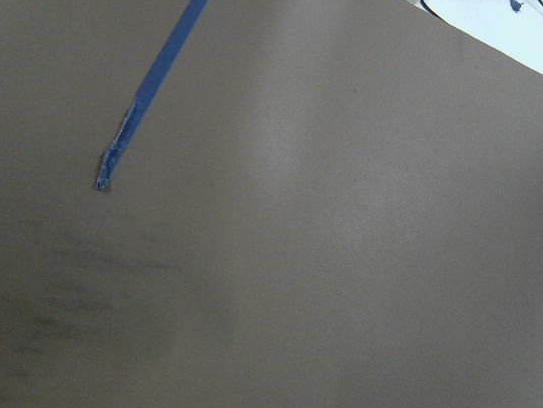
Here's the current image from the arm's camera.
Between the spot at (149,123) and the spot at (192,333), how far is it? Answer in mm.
~117mm
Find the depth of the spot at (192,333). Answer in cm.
~22.4cm
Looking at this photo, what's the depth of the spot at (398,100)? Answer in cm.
~33.2cm
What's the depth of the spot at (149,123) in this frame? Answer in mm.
~260mm
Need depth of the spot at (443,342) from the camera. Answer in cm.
~26.7cm
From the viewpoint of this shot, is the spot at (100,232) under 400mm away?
Yes
